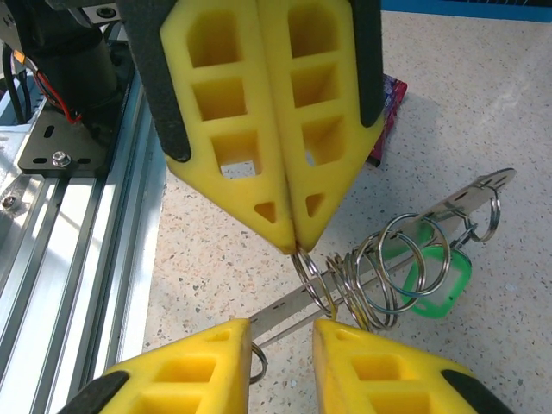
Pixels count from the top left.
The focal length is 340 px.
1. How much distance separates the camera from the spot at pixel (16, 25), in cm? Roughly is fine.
23 cm
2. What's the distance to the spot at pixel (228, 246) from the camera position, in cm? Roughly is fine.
27 cm
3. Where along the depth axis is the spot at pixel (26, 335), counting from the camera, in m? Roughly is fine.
0.22 m
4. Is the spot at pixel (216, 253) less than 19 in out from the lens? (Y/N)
Y
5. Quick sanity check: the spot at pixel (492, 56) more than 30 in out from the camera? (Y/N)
N
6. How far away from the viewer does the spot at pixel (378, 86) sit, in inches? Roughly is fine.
3 in
